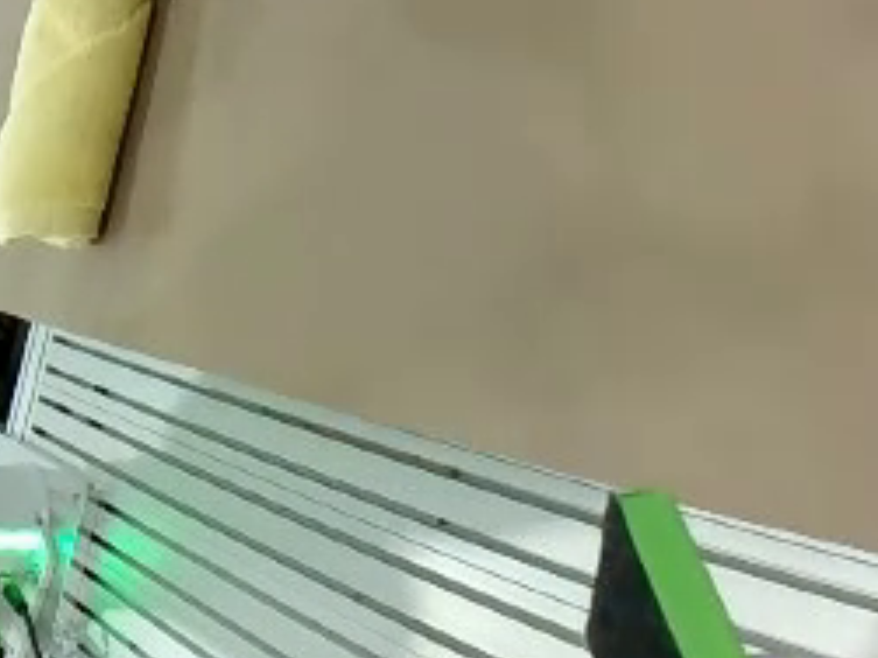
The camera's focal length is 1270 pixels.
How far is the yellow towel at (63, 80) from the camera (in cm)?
81.1
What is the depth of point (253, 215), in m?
0.657
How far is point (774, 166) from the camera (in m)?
0.389
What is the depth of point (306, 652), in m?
0.761
